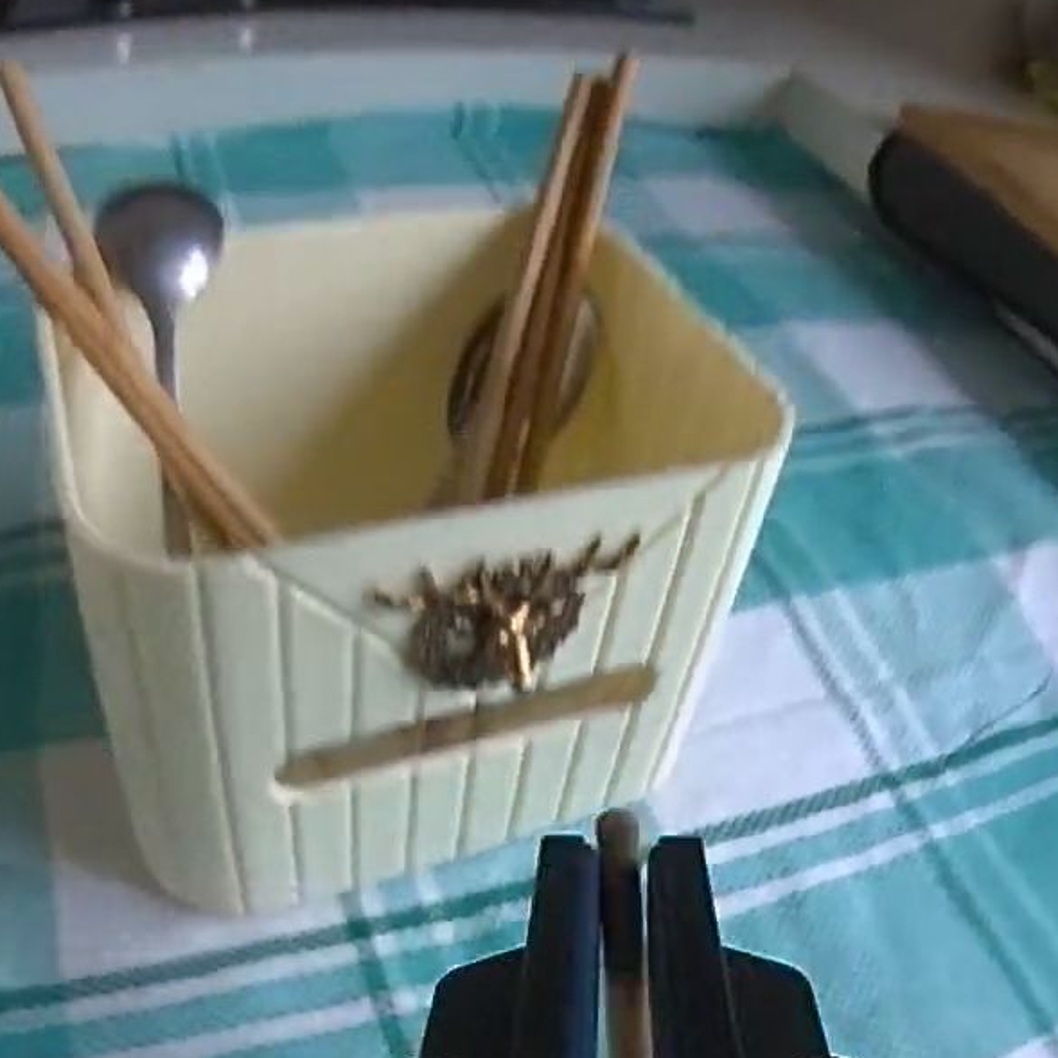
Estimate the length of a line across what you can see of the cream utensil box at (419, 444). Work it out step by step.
Actual size ≈ 17.3 cm
Opposite edges: (368, 217), (509, 841)
Size in pixels = √((509 - 368)² + (841 - 217)²) = 640 px
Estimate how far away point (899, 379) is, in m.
0.519
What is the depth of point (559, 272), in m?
0.302
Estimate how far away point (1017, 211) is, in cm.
55.8
